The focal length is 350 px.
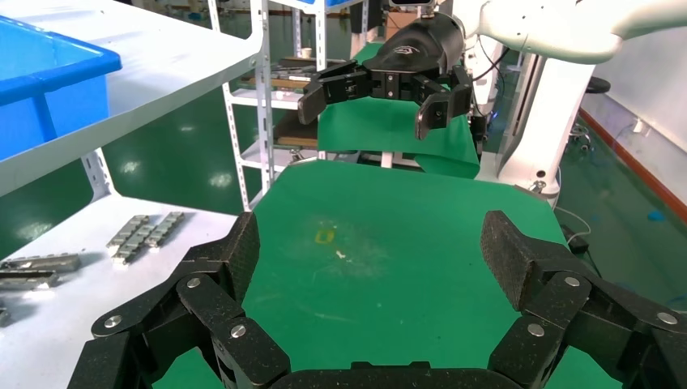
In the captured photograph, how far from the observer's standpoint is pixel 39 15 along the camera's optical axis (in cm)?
54.7

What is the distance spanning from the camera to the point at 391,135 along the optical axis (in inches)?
52.73

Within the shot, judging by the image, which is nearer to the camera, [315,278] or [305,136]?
[315,278]

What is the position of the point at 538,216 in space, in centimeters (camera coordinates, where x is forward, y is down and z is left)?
(75.8, 3.9, -41.9)

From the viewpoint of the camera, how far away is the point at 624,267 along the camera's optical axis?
6.625ft

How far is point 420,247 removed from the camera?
65.5cm

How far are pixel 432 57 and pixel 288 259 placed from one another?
0.40m

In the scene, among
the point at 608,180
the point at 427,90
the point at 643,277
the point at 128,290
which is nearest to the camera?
the point at 427,90

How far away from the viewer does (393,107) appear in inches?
51.23

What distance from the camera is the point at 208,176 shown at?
2.61 metres

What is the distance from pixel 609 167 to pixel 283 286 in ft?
11.58

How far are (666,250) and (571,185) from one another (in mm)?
782

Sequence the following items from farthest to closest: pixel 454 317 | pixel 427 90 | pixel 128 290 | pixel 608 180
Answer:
pixel 608 180
pixel 128 290
pixel 454 317
pixel 427 90

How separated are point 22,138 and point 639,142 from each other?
3892 mm

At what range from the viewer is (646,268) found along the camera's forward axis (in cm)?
201.9

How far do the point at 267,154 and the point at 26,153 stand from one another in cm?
50.6

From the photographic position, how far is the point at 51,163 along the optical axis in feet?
0.98

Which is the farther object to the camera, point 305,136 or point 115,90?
point 305,136

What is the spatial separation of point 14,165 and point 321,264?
1.386 feet

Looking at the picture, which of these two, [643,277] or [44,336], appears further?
[643,277]

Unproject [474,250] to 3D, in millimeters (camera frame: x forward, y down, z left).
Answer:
(654, 97, -242)

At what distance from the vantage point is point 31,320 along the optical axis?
24.74 inches

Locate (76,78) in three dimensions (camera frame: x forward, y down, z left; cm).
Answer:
(29.1, -10.1, 22.3)
